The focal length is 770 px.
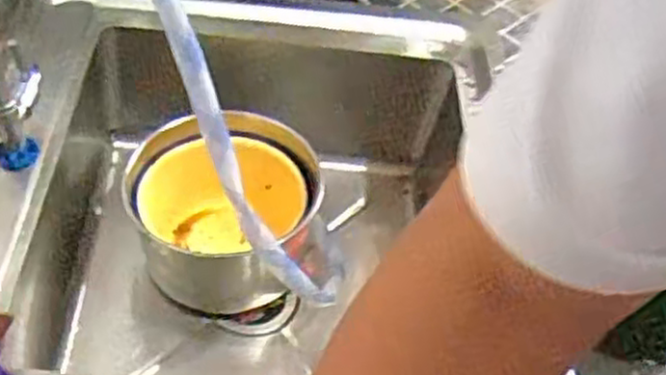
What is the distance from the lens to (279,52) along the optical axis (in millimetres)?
896

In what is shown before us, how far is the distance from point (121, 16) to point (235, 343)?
403mm

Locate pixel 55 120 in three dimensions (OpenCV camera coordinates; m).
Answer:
(-0.275, -0.068, 0.741)

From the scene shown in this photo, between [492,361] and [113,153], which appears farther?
[113,153]

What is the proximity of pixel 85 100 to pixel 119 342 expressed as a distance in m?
0.310

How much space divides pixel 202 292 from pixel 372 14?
1.266 ft

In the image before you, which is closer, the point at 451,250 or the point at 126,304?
the point at 451,250

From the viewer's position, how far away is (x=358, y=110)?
97.7 centimetres

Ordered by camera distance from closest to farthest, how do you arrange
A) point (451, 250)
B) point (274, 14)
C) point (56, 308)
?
point (451, 250), point (56, 308), point (274, 14)

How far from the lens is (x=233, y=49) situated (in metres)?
0.872

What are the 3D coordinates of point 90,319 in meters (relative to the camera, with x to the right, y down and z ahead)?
(-0.270, 0.147, 0.830)

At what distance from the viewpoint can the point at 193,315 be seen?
2.783 ft

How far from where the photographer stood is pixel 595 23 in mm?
276

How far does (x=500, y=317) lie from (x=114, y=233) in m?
0.629

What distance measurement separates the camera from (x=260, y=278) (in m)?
0.854

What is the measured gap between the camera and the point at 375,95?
3.184ft

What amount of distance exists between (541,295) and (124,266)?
0.615 metres

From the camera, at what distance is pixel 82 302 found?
33.01 inches

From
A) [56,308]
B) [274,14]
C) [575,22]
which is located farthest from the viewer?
[274,14]

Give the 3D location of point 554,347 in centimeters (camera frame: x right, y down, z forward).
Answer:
(10.4, 7.6, 38.1)

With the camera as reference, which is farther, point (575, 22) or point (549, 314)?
point (549, 314)

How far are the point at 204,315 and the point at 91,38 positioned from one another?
344 millimetres

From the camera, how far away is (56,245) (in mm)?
865
